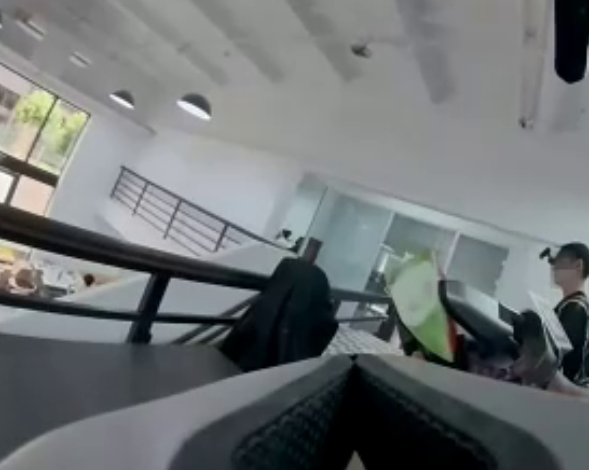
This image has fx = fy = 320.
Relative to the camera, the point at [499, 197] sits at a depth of 330.4 centimeters.
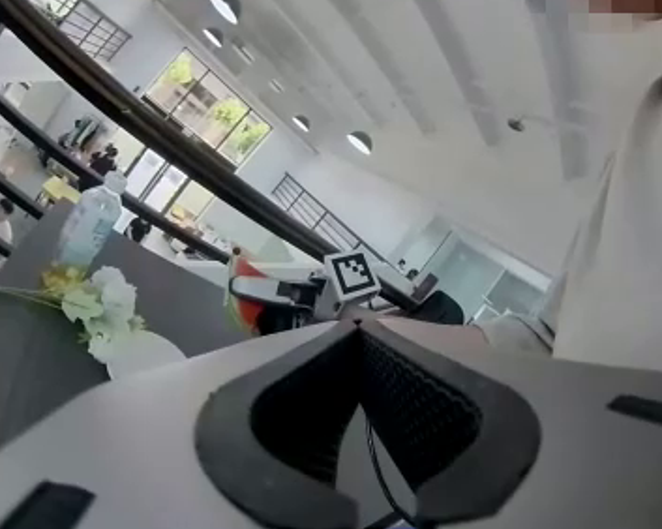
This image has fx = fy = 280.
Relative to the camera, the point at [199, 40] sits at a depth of 510.8 centimeters.
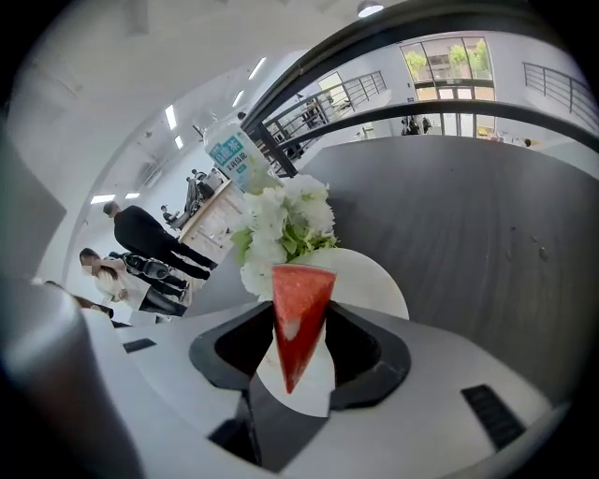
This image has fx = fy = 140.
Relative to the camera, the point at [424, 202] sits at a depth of 13.0 centimeters.
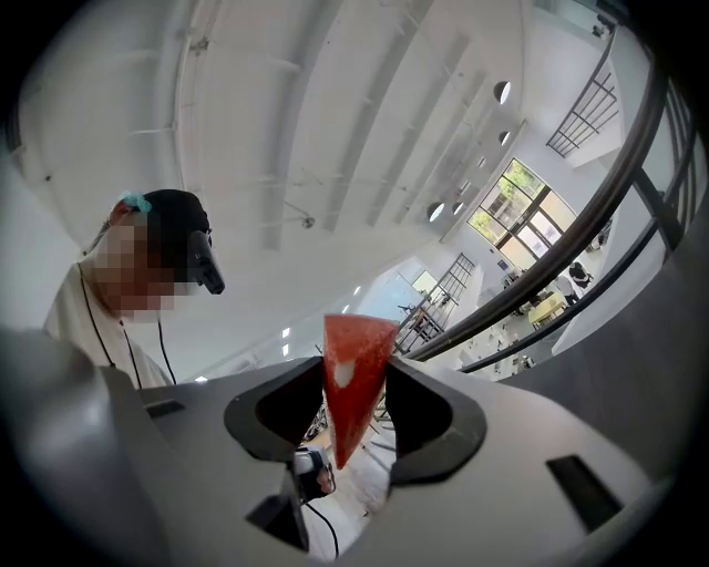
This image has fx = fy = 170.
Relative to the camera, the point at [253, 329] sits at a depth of 221.3 centimeters.
